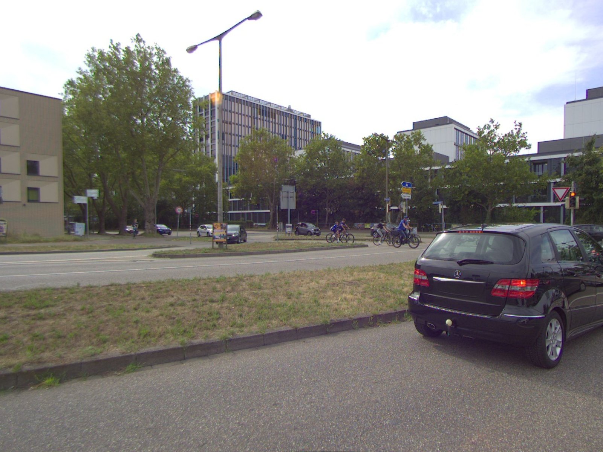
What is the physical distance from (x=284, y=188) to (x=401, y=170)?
17.0 meters

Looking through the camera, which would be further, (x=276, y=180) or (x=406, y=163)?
(x=276, y=180)

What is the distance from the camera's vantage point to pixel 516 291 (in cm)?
380

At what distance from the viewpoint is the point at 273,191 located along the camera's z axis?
2860 inches

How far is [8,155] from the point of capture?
40.5 metres

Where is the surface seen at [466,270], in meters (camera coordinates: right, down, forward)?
(1.97, 0.51, 4.30)

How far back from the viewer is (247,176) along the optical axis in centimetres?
6389

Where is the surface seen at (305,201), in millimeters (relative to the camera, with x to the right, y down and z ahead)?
(818, -3764, 59933)

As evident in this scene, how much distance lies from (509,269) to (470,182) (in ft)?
137

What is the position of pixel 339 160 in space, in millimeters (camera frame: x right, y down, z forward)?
(5933, -9723, 57178)

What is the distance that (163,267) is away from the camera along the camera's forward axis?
10.5 metres

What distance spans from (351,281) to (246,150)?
57.3m

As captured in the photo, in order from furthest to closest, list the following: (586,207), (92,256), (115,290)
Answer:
1. (586,207)
2. (92,256)
3. (115,290)

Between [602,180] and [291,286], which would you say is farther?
[602,180]

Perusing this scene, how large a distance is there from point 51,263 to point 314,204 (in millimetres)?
48480

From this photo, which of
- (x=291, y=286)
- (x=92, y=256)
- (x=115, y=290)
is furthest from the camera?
(x=92, y=256)

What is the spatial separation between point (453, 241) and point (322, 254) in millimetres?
10421

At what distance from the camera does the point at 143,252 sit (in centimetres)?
1637

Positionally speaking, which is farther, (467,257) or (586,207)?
(586,207)

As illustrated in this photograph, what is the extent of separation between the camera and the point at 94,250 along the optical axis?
1769 cm

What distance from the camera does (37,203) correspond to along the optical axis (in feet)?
138

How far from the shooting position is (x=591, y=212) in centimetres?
3675

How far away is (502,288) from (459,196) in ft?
142
